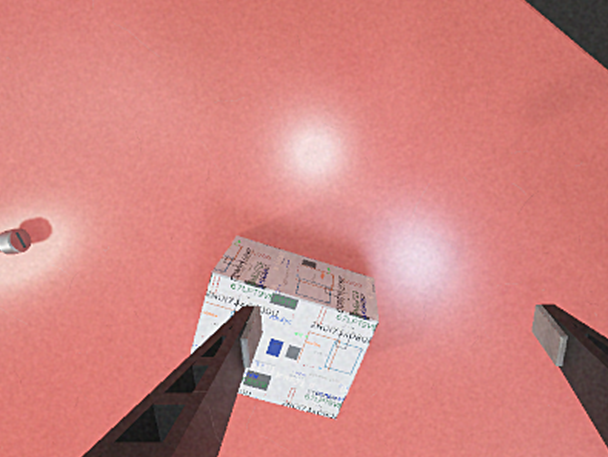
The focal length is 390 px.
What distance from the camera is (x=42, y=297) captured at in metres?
0.286

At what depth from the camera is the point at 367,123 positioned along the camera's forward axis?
0.212 meters

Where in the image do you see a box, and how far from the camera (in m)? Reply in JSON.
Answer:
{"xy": [297, 323], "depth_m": 0.214}

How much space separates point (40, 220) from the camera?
26.2 centimetres

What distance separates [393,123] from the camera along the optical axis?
210 mm

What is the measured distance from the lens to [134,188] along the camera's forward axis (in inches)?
9.68

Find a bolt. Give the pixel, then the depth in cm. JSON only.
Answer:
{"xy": [5, 243], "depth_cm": 25.4}

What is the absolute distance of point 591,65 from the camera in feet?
0.601
